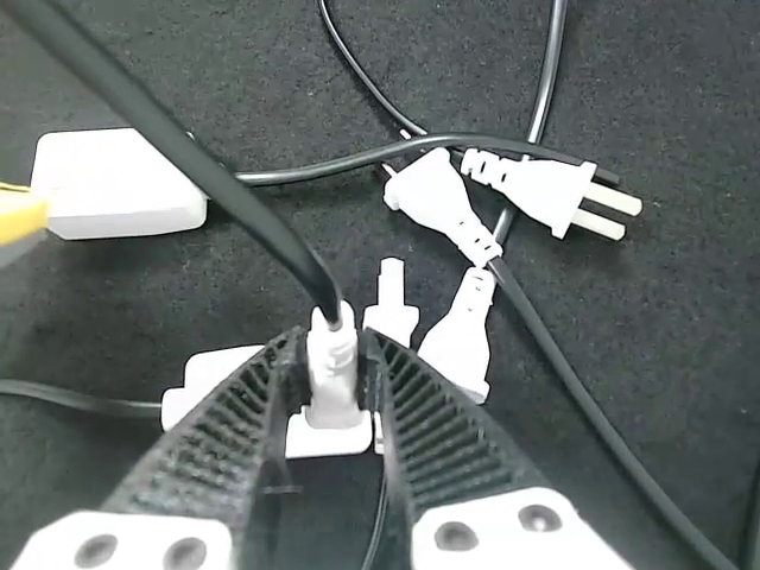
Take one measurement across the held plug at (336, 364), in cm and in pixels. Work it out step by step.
Physical span ~ 1.1 cm
Opposite edges: (308, 364), (356, 364)
Span in pixels = 356 - 308 = 48 px
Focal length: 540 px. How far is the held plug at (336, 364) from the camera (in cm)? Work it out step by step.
Depth = focal length * physical span / span in pixels = 540 * 1.1 / 48 = 12.4 cm
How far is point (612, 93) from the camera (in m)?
0.184
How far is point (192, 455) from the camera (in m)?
0.089
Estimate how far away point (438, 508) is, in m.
0.078
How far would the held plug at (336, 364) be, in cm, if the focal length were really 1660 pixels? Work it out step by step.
Depth = focal length * physical span / span in pixels = 1660 * 1.1 / 48 = 38.0 cm
